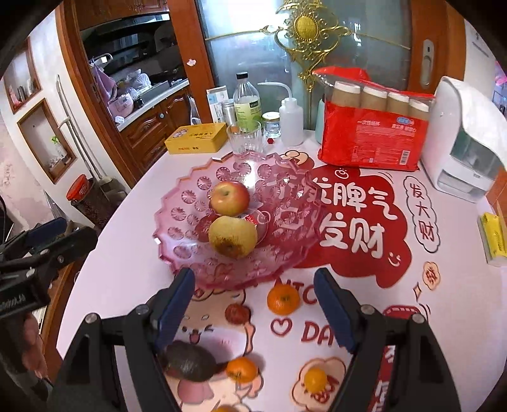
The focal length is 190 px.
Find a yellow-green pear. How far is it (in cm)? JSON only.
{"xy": [233, 236], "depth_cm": 27.3}
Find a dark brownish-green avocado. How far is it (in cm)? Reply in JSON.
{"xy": [189, 364], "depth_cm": 18.1}
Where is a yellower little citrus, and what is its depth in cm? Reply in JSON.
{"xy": [314, 379], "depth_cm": 16.9}
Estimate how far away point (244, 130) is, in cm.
51.1
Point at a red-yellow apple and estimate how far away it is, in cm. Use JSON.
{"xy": [230, 199], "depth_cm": 32.3}
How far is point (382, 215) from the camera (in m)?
0.325
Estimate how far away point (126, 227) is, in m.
0.398
